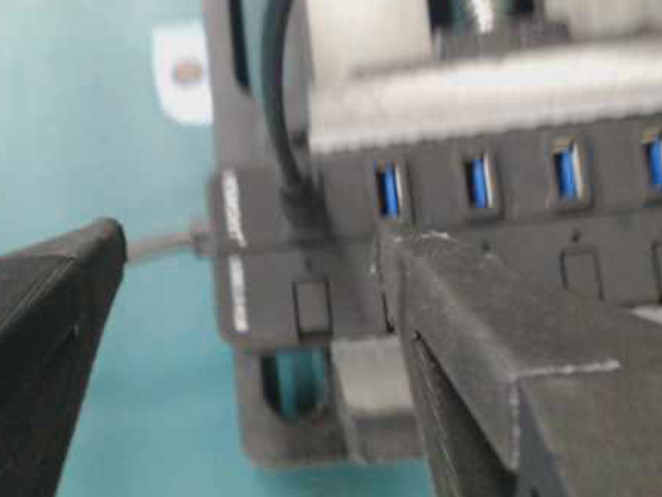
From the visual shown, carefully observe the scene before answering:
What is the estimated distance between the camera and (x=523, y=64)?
242 millimetres

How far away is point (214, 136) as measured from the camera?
0.29 metres

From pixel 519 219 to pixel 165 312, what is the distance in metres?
0.11

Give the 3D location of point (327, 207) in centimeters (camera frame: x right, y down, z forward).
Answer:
(-0.1, -1.0, 23.6)

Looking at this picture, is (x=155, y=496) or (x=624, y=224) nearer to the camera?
(x=624, y=224)

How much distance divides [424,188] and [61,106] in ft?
0.42

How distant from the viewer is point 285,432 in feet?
0.90

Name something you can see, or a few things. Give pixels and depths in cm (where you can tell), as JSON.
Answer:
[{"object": "black vise", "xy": [222, 58], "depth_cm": 29.5}, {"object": "fixed hub", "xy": [505, 182], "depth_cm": 23.7}, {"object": "thicker dark lead", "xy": [279, 42]}, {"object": "USB", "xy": [165, 245], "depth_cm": 24.5}]

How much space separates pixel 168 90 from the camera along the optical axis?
0.30 m

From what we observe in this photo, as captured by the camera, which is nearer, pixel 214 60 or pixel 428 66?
pixel 428 66

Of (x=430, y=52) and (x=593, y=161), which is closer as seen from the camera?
(x=593, y=161)

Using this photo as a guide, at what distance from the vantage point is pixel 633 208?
0.768ft

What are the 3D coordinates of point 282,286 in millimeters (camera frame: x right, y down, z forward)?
(-12, 9, 234)

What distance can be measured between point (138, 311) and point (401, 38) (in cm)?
10.9

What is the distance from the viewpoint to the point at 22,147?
303 millimetres

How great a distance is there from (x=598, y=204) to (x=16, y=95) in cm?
18.0

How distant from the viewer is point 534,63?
24.2 centimetres

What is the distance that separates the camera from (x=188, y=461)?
28.4 centimetres
